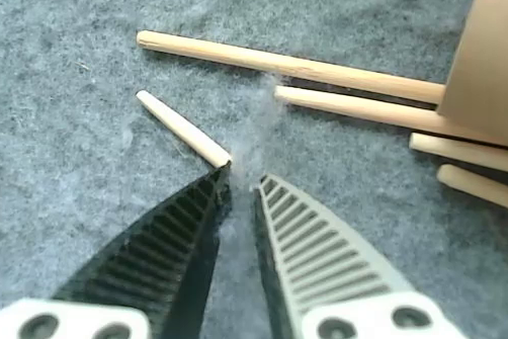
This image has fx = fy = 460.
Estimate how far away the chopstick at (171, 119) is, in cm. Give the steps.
True span ≈ 3.8 cm
Endpoints: (138, 92), (226, 164)
Span in the image = sqrt((226 - 138)^2 + (164 - 92)^2) = 114 px
Depth = focal length * true span / span in the image = 460 * 3.8 / 114 = 15.3 cm
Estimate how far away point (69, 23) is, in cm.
15.8
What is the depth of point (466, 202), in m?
0.129
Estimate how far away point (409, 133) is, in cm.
13.4
